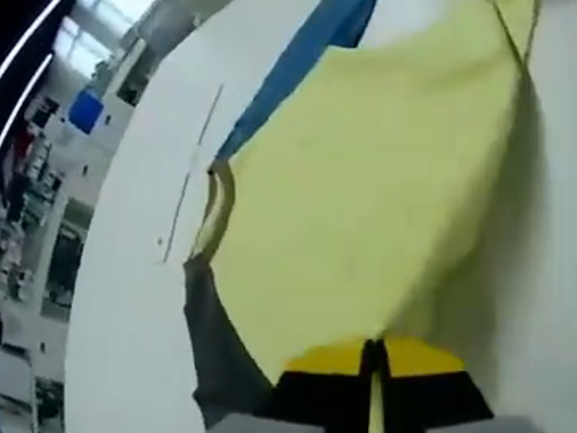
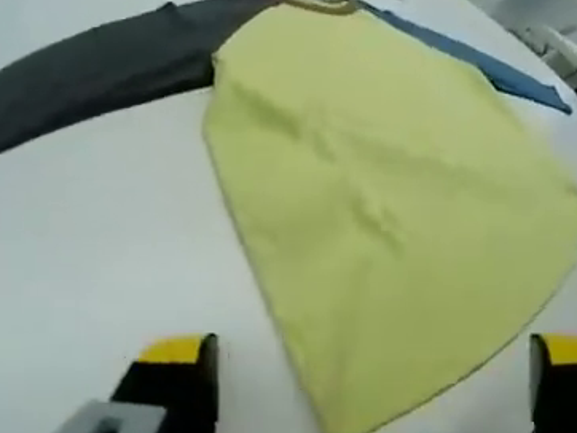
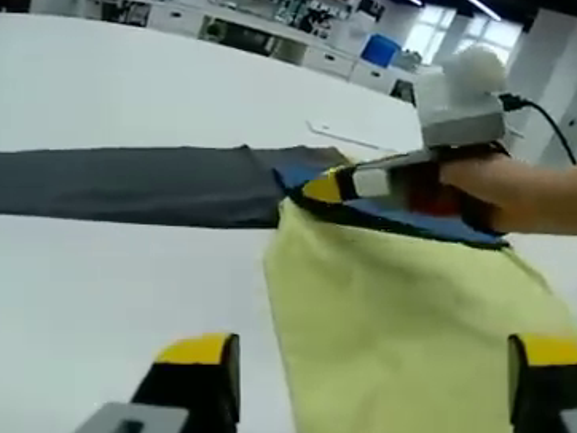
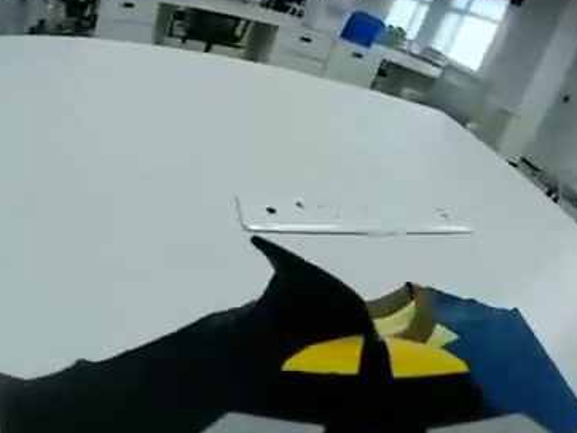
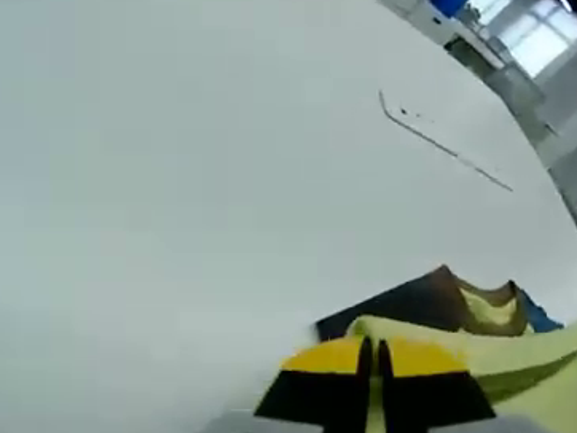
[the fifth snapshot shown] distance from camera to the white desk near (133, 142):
17.4 cm
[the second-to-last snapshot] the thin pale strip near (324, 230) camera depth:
32.2 cm
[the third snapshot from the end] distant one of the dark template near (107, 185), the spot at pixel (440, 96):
the dark template near (107, 185)
